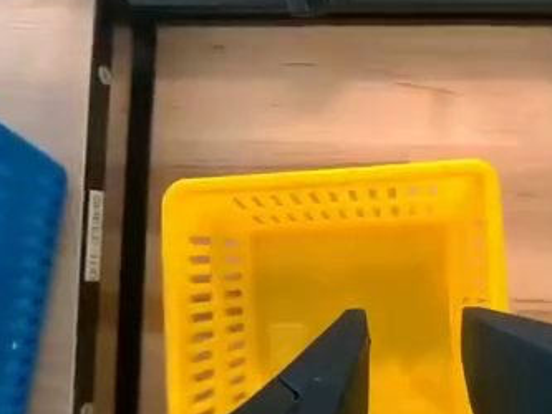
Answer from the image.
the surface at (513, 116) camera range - 22.5 centimetres
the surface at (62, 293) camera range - 21.9 centimetres
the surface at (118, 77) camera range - 25.5 centimetres
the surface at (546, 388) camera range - 6.4 centimetres
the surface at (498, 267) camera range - 16.9 centimetres
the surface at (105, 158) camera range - 23.1 centimetres
